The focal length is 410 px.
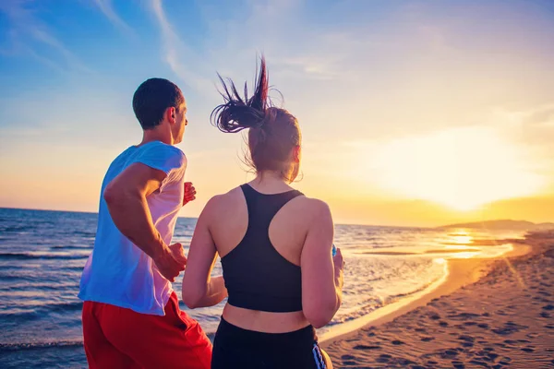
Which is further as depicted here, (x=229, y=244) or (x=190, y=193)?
(x=190, y=193)

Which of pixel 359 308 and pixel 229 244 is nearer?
pixel 229 244

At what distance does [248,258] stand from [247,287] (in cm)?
12

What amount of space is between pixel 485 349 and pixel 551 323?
6.84 feet

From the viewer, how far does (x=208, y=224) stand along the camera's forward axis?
175 centimetres

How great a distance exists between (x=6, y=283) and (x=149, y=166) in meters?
11.6

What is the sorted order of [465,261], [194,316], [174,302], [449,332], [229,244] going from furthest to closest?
[465,261], [194,316], [449,332], [174,302], [229,244]

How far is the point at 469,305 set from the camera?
8555 millimetres

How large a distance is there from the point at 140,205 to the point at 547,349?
5.84 meters

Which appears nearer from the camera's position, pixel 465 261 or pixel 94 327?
pixel 94 327

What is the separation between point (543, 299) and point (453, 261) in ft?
43.0

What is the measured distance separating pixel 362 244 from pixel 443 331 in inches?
1141

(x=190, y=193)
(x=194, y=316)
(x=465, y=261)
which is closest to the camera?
(x=190, y=193)

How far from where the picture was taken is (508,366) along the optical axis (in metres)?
4.80

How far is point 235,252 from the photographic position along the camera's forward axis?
5.52 feet

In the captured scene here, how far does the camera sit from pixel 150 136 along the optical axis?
2.15m

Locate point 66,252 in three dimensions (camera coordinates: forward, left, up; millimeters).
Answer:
(20359, 10418, -3366)

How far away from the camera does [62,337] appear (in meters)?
6.45

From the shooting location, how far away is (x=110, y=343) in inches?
78.0

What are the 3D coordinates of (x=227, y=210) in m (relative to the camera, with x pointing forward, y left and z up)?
(1.71, 0.21, -0.11)

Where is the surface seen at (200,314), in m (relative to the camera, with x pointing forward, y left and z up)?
(8.16, 1.51, -2.58)

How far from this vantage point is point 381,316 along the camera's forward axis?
830 centimetres

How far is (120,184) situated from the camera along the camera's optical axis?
1.78m
